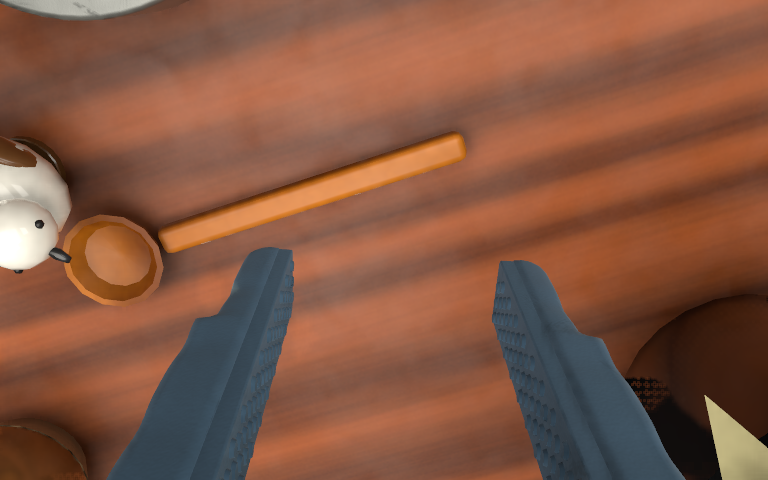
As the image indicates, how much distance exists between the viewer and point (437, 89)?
30.0 cm

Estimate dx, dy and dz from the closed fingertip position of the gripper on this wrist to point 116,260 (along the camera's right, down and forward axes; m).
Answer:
(-0.134, -0.001, 0.157)

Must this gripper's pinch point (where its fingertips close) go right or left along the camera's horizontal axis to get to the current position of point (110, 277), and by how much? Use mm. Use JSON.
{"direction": "left", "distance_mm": 137}

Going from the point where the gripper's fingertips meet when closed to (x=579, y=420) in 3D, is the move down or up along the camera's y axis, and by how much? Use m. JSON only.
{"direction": "down", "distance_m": 0.017}

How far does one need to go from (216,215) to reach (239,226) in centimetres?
1.2

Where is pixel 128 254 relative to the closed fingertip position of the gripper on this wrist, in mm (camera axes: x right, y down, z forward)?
(-128, -4, 156)

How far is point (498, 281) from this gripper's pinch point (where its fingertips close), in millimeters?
26

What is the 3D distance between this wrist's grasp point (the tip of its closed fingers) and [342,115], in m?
0.154

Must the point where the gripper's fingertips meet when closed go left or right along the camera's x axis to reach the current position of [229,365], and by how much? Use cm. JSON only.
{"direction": "left", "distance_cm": 2.9}

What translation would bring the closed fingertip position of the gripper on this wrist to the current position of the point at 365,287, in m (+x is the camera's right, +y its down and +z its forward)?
(-0.012, 0.013, 0.168)

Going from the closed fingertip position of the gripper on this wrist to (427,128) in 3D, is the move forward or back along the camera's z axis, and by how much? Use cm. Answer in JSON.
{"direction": "forward", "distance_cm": 13.8}

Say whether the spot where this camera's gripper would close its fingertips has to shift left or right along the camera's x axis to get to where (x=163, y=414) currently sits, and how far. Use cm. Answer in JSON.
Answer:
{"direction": "left", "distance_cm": 3.6}

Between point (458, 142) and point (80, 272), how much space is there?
0.627ft

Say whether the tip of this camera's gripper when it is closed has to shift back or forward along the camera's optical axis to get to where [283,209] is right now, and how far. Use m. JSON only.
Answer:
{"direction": "forward", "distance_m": 0.141}

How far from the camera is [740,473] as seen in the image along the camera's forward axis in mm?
199

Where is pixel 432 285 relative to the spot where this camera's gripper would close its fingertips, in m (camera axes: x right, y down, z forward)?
(0.022, 0.012, 0.168)

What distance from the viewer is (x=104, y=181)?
0.315m

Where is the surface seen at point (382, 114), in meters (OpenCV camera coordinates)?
(-0.001, -0.058, 0.304)

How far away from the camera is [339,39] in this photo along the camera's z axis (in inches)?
11.48
